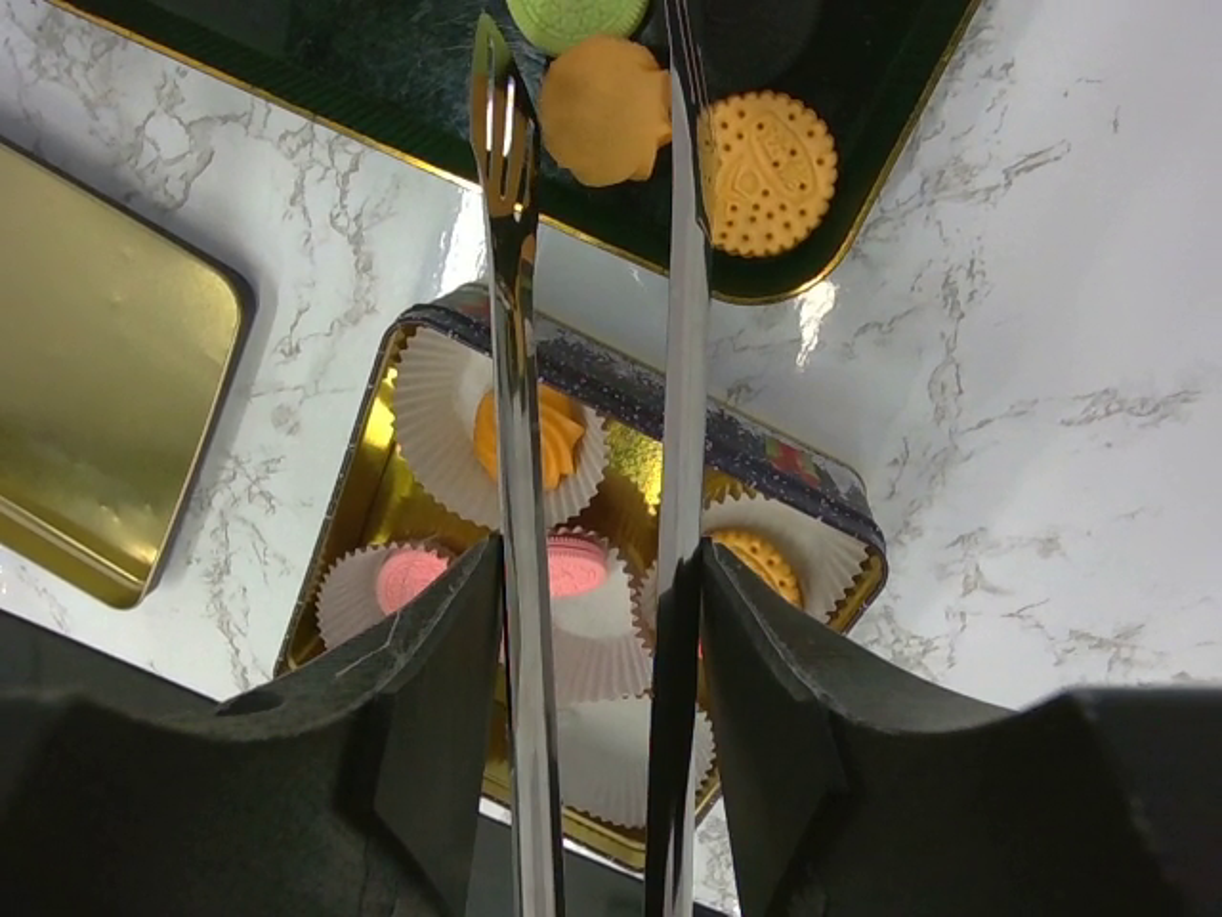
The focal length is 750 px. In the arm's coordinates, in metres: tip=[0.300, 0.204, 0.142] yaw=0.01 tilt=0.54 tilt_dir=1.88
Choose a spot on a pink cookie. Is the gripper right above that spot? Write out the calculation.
Pink cookie: pixel (409, 572)
Where the gripper would land: (645, 440)
Gap right in the image ≈ -0.102 m
Gap up in the image ≈ -0.076 m
Image right, in the arm's axes = (cos(yaw), sin(yaw)) = (cos(0.01), sin(0.01)) = (1.000, 0.010)
Image up, in the arm's axes = (-sin(yaw), cos(yaw)) = (-0.010, 1.000)
Move = gap right × image right + gap up × image up = -0.102 × (1.000, 0.010) + (-0.076) × (-0.010, 1.000) = (-0.101, -0.077) m
Goal = tip + move = (0.300, 0.204) + (-0.101, -0.077) = (0.199, 0.127) m
Distance to move = √((-0.101)² + (-0.077)²) = 0.127 m
Lined up (within 0.02 m)? 0.127 ≥ 0.02, so no
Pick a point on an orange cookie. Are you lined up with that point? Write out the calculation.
Orange cookie: pixel (774, 191)
Where the gripper would land: (645, 440)
Gap right in the image ≈ 0.035 m
Gap up in the image ≈ 0.070 m
Image right, in the arm's axes = (cos(yaw), sin(yaw)) = (cos(0.01), sin(0.01)) = (1.000, 0.010)
Image up, in the arm's axes = (-sin(yaw), cos(yaw)) = (-0.010, 1.000)
Move = gap right × image right + gap up × image up = 0.035 × (1.000, 0.010) + 0.070 × (-0.010, 1.000) = (0.034, 0.070) m
Goal = tip + move = (0.300, 0.204) + (0.034, 0.070) = (0.334, 0.274) m
Distance to move = √(0.034² + 0.070²) = 0.078 m
Lined up (within 0.02 m)? 0.078 ≥ 0.02, so no
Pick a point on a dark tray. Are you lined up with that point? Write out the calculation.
Dark tray: pixel (379, 67)
Where the gripper would land: (645, 440)
Gap right in the image ≈ -0.093 m
Gap up in the image ≈ 0.109 m
Image right, in the arm's axes = (cos(yaw), sin(yaw)) = (cos(0.01), sin(0.01)) = (1.000, 0.010)
Image up, in the arm's axes = (-sin(yaw), cos(yaw)) = (-0.010, 1.000)
Move = gap right × image right + gap up × image up = -0.093 × (1.000, 0.010) + 0.109 × (-0.010, 1.000) = (-0.094, 0.108) m
Goal = tip + move = (0.300, 0.204) + (-0.094, 0.108) = (0.206, 0.312) m
Distance to move = √((-0.094)² + 0.108²) = 0.143 m
Lined up (within 0.02 m)? 0.143 ≥ 0.02, so no
